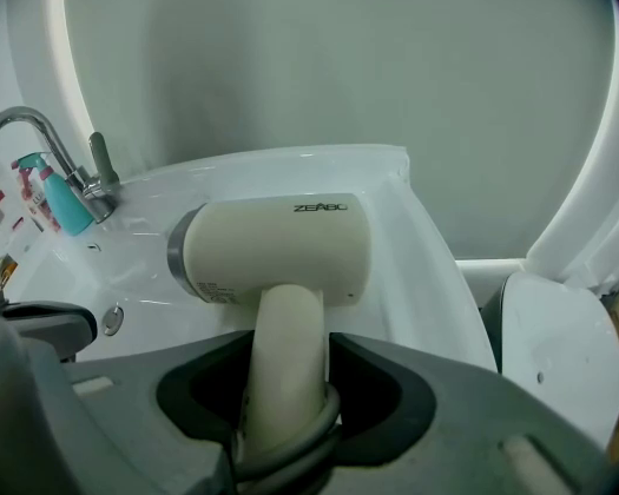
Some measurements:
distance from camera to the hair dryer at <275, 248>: 86 millimeters
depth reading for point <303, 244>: 86 millimeters
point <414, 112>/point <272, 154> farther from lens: point <414, 112>
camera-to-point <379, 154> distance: 187 millimeters
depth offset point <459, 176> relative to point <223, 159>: 123 millimeters
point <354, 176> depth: 201 millimeters
